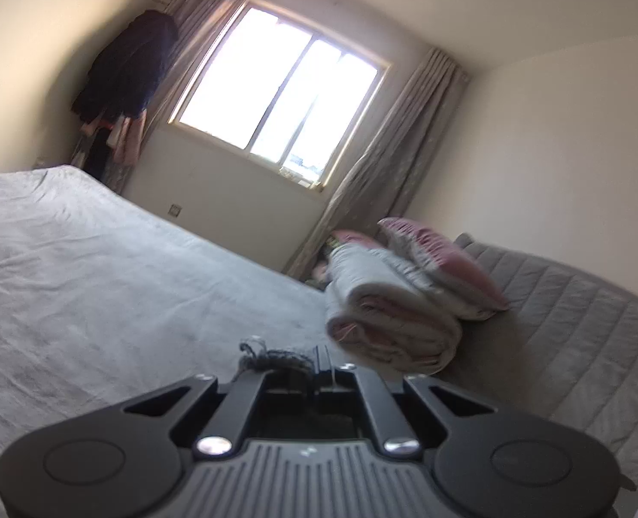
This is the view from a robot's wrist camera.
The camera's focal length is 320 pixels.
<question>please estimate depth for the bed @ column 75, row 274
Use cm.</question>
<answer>56.4 centimetres.</answer>
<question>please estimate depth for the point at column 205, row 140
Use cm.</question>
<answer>221.3 centimetres.</answer>
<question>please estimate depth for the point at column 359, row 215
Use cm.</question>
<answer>243.2 centimetres.</answer>
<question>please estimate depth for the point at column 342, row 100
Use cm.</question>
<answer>244.5 centimetres.</answer>
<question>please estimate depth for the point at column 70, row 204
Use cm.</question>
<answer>88.3 centimetres.</answer>
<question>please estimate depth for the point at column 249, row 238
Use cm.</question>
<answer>240.1 centimetres.</answer>
